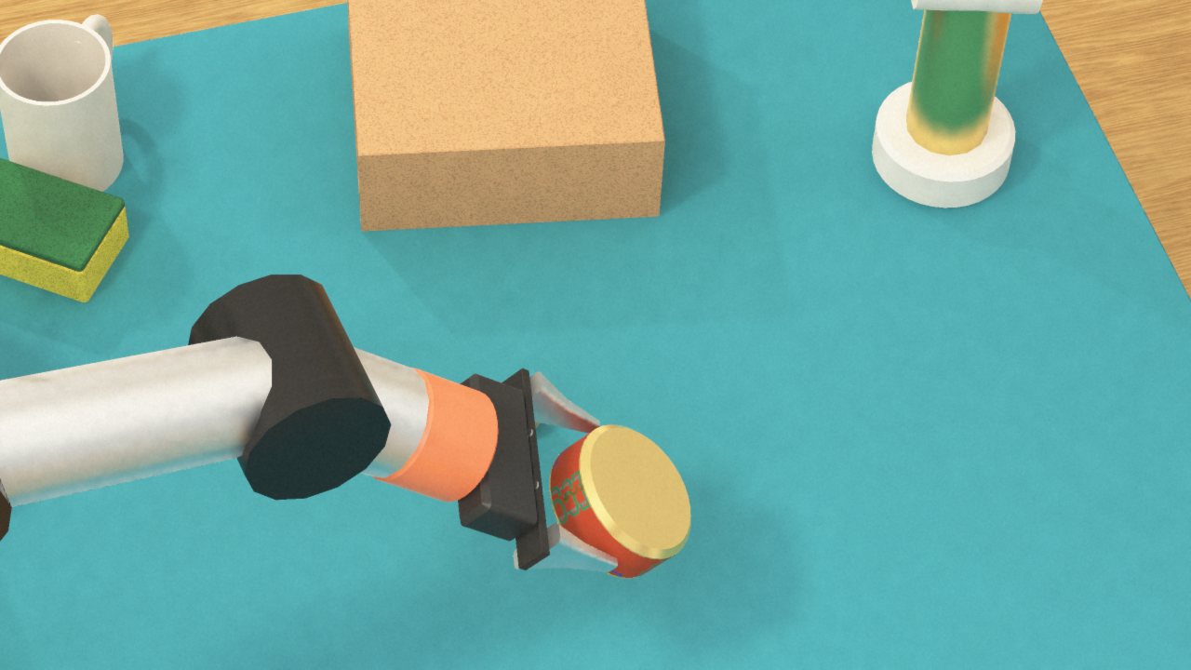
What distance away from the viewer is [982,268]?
2059 mm

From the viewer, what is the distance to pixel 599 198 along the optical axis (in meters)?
2.056

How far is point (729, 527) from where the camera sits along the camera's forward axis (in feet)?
6.315

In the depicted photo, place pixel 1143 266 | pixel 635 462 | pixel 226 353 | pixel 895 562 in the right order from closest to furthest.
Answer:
pixel 226 353, pixel 635 462, pixel 895 562, pixel 1143 266

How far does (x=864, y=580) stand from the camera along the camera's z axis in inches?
74.96

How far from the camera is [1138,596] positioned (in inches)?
74.96

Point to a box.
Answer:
[503, 112]

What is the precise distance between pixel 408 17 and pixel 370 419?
1.753 feet

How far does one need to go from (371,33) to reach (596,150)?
0.582 ft

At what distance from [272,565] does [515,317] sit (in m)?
0.245

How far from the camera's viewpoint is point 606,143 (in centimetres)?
201.3

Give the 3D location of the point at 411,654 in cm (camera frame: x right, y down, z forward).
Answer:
(-11.1, 19.2, 186.0)

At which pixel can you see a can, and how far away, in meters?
(622,499), 1.747 meters

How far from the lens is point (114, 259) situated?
80.15 inches

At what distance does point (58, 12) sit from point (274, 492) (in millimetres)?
1611

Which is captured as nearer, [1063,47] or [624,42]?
[624,42]

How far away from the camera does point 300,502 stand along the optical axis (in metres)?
1.925

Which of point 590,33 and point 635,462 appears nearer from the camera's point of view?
point 635,462

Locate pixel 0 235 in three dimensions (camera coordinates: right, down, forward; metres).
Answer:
(-0.385, -0.064, 1.997)
